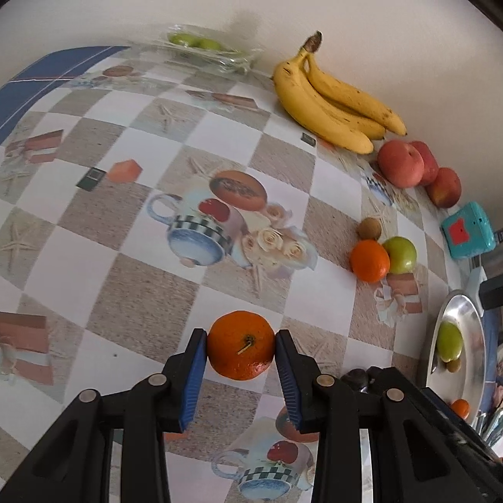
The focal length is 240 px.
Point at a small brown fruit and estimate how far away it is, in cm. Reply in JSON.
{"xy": [370, 229], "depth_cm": 20.3}
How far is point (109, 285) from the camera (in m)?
0.150
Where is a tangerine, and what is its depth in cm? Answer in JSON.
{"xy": [241, 339], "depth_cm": 10.8}
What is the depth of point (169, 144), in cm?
19.7
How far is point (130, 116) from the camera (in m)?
0.195
